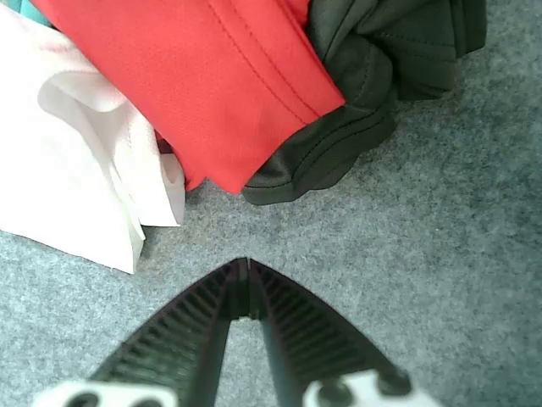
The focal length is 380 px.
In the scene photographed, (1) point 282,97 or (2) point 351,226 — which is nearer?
(1) point 282,97

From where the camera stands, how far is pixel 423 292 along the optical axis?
0.187 metres

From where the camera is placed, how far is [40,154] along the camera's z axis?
0.145m

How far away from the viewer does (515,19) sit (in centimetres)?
16.0

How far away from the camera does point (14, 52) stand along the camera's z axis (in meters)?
0.117

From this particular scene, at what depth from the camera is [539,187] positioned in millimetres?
174

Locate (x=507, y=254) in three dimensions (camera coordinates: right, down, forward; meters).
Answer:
(0.114, 0.025, 0.180)

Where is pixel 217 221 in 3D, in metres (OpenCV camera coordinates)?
(-0.023, 0.011, 0.193)

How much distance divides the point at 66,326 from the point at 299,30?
0.611ft

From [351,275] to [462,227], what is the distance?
0.185 feet

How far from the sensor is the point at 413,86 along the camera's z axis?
0.160 meters

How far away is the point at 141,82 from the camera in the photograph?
0.417 ft

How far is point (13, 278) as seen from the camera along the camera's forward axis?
0.202 meters

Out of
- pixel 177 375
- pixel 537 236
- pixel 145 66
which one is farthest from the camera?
pixel 537 236

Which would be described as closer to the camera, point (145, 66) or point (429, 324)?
point (145, 66)

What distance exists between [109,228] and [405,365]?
15.7cm

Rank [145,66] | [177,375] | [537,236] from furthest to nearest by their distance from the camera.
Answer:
[537,236] → [145,66] → [177,375]

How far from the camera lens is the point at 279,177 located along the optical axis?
0.161m

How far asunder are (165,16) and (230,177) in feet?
0.193

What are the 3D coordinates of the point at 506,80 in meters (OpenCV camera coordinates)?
(0.106, -0.052, 0.167)

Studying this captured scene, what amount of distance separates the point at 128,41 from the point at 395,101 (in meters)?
0.115

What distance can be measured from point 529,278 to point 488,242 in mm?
26
